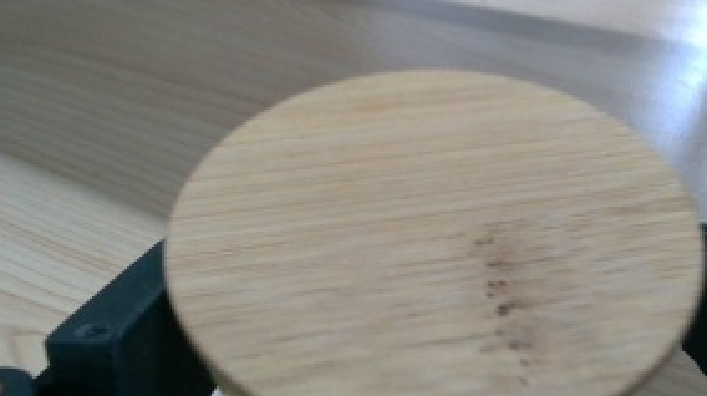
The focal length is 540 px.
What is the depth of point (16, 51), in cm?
29.2
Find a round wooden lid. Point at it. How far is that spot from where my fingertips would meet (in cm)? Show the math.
Where the fingertips would meet: pixel (454, 249), depth ≈ 11.2 cm
Round wooden lid: pixel (434, 257), depth ≈ 6.4 cm
Forward = object depth - fingertip depth = 6.4 - 11.2 = -4.8 cm
Right of the fingertips ≈ -0.6 cm
Down from the fingertips ≈ -0.2 cm
Distance = √(forward² + right² + down²) = √((-4.8)² + (-0.6)² + (-0.2)²) = 4.8 cm
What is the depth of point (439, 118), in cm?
8.6
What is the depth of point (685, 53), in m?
0.278
